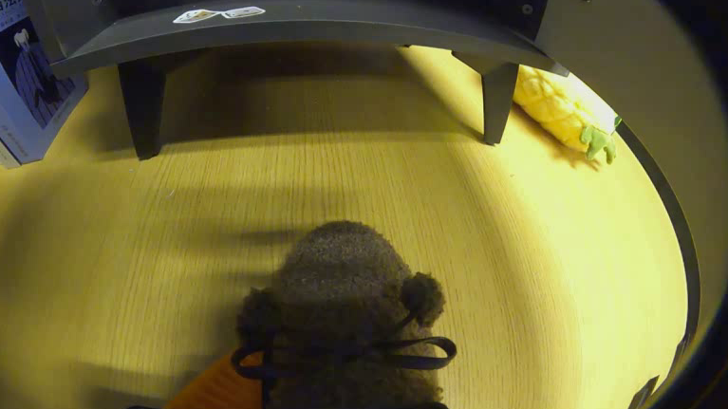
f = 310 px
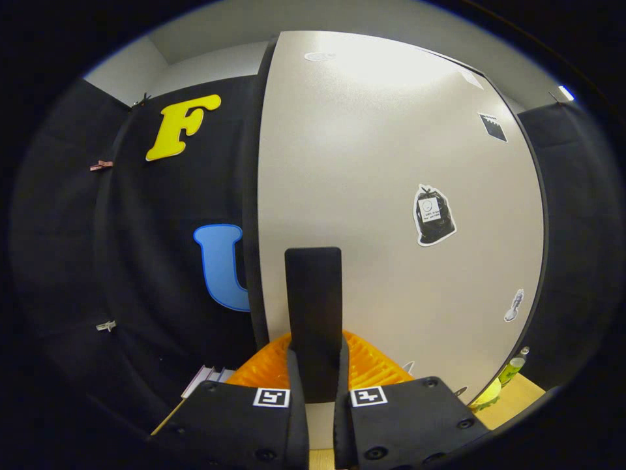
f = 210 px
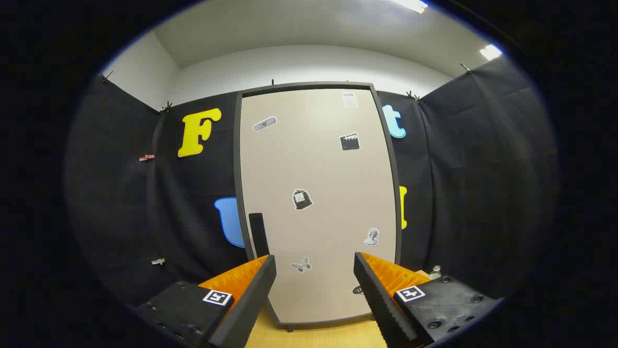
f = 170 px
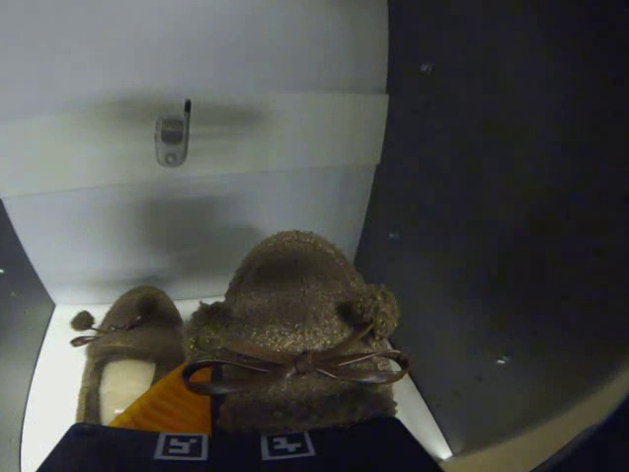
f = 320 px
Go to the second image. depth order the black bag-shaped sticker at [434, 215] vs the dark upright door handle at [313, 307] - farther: black bag-shaped sticker
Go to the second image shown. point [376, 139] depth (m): 0.157
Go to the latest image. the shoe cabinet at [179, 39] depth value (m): 0.163
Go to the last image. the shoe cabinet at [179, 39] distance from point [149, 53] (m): 0.024
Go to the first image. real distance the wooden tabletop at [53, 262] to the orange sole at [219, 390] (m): 0.187
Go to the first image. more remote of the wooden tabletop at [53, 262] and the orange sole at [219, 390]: wooden tabletop
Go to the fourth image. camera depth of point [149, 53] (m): 0.162
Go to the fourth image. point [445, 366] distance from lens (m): 0.224
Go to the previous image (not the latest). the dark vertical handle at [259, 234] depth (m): 0.333
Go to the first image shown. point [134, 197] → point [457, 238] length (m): 0.247
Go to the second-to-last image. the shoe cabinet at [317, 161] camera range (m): 0.362
